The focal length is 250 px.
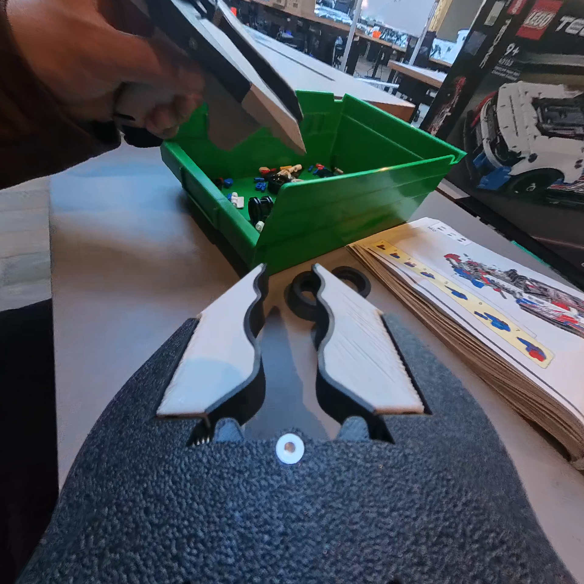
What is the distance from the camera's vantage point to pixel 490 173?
0.459m

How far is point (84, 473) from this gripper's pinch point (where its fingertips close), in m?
0.122

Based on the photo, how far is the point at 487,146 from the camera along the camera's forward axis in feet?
1.490

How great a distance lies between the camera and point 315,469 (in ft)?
0.159

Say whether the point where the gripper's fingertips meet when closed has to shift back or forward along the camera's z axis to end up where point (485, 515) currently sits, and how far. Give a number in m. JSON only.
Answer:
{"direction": "back", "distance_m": 0.110}

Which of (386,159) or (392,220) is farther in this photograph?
(386,159)

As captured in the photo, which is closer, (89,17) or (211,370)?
(211,370)

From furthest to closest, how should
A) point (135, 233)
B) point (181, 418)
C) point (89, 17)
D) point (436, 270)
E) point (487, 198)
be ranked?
1. point (487, 198)
2. point (436, 270)
3. point (135, 233)
4. point (89, 17)
5. point (181, 418)

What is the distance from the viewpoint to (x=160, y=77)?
0.164 metres

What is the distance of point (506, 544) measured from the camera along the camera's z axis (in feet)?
0.131

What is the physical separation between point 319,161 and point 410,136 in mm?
149

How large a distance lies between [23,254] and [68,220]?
117.8 cm

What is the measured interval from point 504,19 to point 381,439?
66.4 centimetres

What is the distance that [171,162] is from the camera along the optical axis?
0.874 ft

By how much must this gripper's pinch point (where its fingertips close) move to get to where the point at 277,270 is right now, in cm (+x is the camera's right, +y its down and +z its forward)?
(-1.4, -0.8, 9.2)

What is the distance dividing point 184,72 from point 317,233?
0.149 metres

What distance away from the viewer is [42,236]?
1.083 meters

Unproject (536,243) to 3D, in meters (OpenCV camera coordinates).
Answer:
(0.418, -0.083, 0.418)

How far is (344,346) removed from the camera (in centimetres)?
8.2

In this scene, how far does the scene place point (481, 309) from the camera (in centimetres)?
23.1

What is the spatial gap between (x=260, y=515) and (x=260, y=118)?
0.703 ft

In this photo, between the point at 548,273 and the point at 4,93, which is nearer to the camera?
the point at 4,93

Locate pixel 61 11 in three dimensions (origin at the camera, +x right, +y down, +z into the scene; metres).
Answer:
(-0.135, -0.164, 0.143)

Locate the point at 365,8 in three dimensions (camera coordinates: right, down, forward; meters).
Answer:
(0.646, -2.504, 2.165)

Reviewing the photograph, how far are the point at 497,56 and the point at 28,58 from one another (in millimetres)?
626

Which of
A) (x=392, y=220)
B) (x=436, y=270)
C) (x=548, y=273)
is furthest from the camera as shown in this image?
(x=548, y=273)

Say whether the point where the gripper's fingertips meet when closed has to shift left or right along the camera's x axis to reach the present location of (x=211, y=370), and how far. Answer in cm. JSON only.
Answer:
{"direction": "left", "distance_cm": 2.3}
